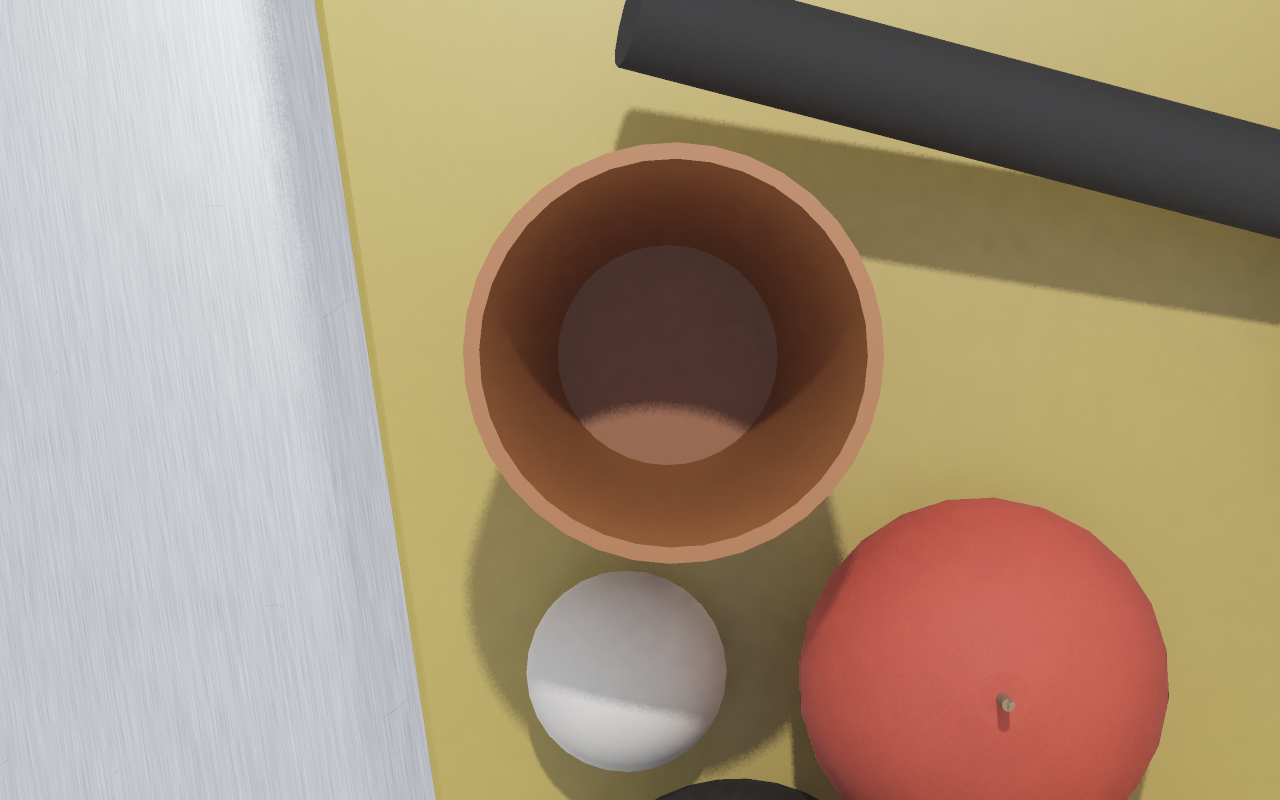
1. How far off is the surface at (227, 591) from whoever took this picture, in millimetres?
~1313 mm
2. Estimate depth: the cup located at (673, 353). (Unit: millimetres)
~678 mm
3. Report the point-to-point distance between the cup located at (673, 353) and the ball located at (626, 671). (Unit: millimetres)
~77 mm
4. what depth is the ball located at (626, 671) at
(Unit: millimetres)
~640 mm
5. I'd like the distance from the camera to the surface at (761, 248). (Unit: millimetres)
~634 mm
6. How much distance separates the camera from the surface at (1224, 755), in millimetres?
~683 mm
7. the depth at the surface at (202, 2), in millimetres?
~1310 mm
8. From this vantage point, how far off is the surface at (842, 373), in millimetres?
~593 mm
